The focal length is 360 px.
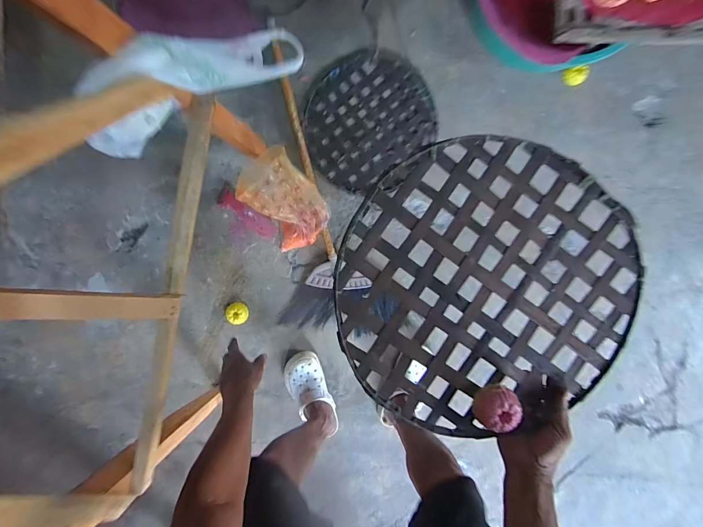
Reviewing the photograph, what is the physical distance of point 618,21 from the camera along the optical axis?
736mm

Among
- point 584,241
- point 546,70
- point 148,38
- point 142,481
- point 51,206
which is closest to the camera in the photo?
point 148,38

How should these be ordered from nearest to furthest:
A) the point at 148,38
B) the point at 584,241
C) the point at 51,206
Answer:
the point at 148,38 → the point at 584,241 → the point at 51,206

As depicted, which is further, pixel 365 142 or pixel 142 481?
pixel 365 142

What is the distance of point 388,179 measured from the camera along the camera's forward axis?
45.8 cm

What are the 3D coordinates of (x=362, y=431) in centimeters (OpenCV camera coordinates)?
(3.2, 47.9, 102.3)

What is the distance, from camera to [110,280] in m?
0.974

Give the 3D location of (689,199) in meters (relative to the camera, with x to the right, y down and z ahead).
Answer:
(0.939, -0.177, 0.998)

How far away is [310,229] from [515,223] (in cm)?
57.8

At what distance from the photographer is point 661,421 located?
1.013 metres

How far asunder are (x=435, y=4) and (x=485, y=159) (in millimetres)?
733

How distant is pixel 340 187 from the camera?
0.991 metres

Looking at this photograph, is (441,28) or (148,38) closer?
(148,38)

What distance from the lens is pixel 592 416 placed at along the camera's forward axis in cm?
103.1

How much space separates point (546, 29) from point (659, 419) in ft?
3.547

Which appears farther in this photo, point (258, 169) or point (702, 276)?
point (702, 276)

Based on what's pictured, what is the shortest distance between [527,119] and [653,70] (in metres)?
0.360

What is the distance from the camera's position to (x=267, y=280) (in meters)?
1.005

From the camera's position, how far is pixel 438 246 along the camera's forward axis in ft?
1.564

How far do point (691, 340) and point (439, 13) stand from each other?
3.702ft

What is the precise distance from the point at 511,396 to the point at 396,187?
0.311 m

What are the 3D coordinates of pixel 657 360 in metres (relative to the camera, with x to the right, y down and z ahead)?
(0.864, 0.273, 1.008)

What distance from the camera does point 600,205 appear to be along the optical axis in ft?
1.563
